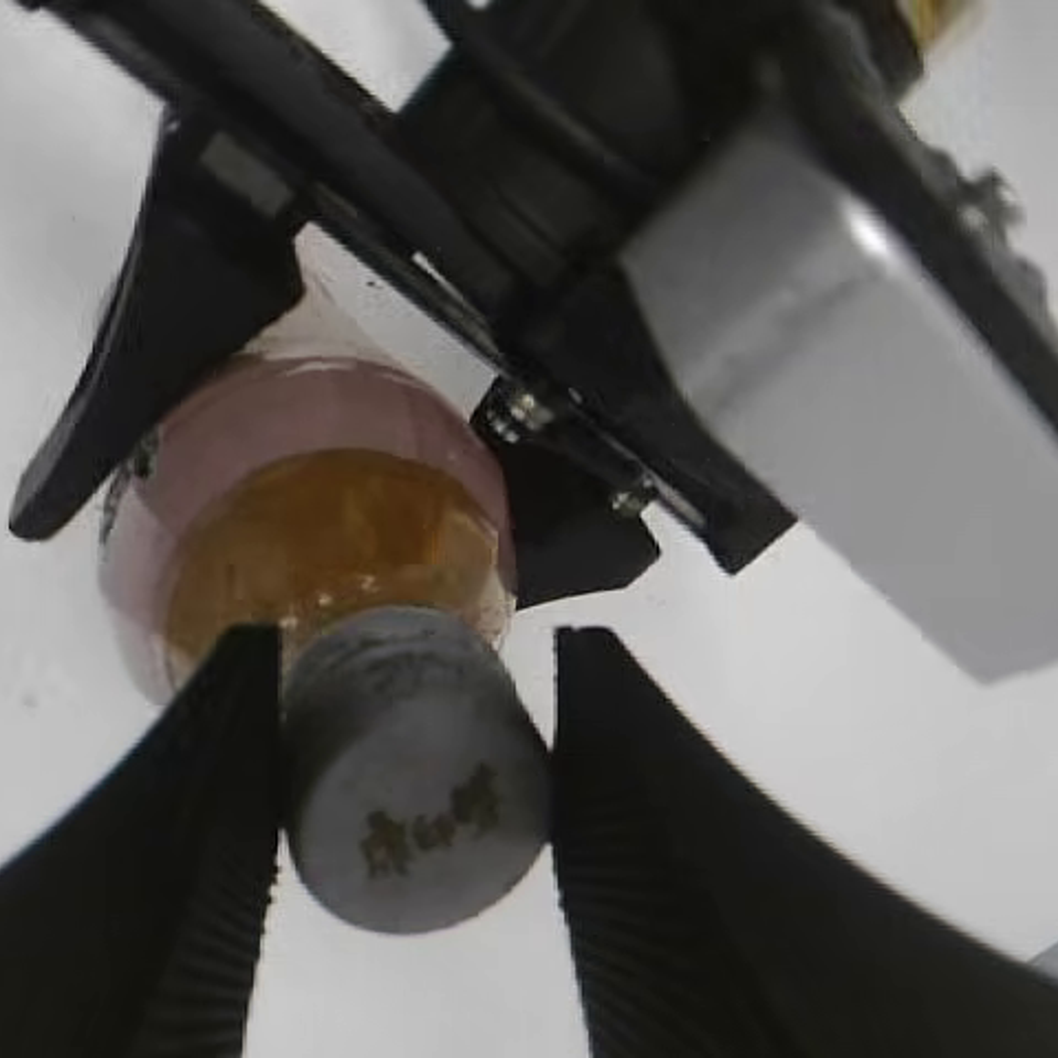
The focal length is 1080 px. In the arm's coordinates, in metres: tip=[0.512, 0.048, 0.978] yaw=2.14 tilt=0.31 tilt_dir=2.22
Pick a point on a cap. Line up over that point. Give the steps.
Cap: at (417, 805)
Where the gripper would land: (422, 714)
Offset right in the image ≈ -0.004 m
Offset up in the image ≈ -0.003 m
Image right, in the arm's axes = (cos(yaw), sin(yaw)) = (cos(2.14), sin(2.14)) = (-0.539, 0.842)
Image up, in the arm's axes = (-sin(yaw), cos(yaw)) = (-0.842, -0.539)
Move = offset right * image right + offset up * image up = -0.004 * (-0.539, 0.842) + (-0.003) * (-0.842, -0.539) = (0.005, -0.002) m
New position = tip + move = (0.512, 0.048) + (0.005, -0.002) = (0.517, 0.046) m
Distance to move = sqrt(0.005^2 + (-0.002)^2) = 0.005 m
Already lined up (within 0.02 m)? 0.005 < 0.02, so yes
